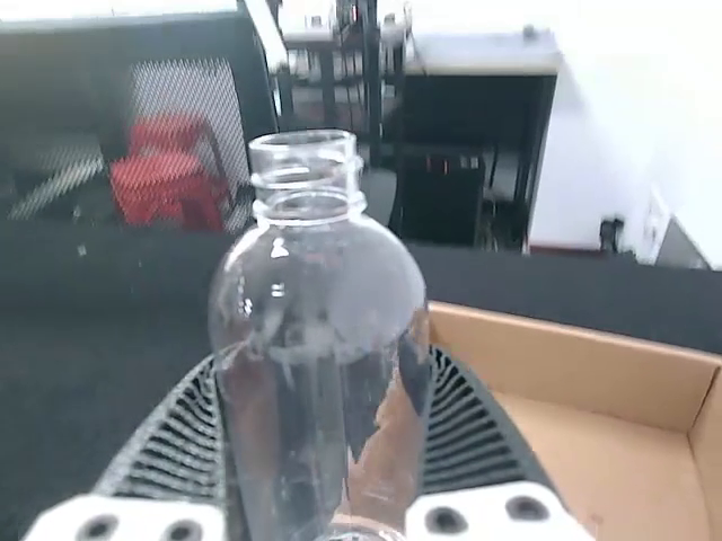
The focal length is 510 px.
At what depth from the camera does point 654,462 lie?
0.251 metres

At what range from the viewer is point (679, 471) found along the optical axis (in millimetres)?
246

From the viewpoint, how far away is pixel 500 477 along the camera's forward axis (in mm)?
107

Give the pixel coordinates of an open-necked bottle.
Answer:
(316, 271)

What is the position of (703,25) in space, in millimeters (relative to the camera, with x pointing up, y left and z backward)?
(490, -715, -1044)

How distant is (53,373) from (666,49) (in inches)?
56.05

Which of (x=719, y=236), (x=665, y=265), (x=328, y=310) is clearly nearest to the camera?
(x=328, y=310)

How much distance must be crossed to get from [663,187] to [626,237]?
0.927 ft

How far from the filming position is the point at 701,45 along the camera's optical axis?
1060 mm

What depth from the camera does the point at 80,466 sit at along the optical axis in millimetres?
274

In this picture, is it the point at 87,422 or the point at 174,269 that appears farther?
the point at 174,269

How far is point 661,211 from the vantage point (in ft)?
4.109

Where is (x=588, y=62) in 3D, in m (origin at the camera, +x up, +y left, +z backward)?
(0.589, -0.681, -1.502)

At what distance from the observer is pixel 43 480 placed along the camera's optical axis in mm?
268

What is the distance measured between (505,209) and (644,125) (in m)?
0.496

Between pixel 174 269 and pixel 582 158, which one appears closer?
pixel 174 269

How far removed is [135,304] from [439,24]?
1531 millimetres

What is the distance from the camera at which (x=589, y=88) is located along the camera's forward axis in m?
1.535
